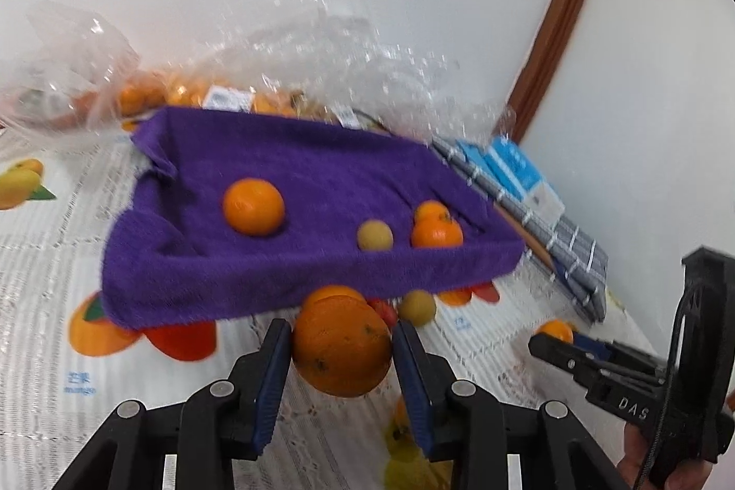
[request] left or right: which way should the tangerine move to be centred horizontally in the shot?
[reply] right
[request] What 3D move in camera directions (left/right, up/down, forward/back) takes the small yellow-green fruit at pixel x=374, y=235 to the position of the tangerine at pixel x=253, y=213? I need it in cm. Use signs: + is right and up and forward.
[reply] -7.8, 1.3, -3.2
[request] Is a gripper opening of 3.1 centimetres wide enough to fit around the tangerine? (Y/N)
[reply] N
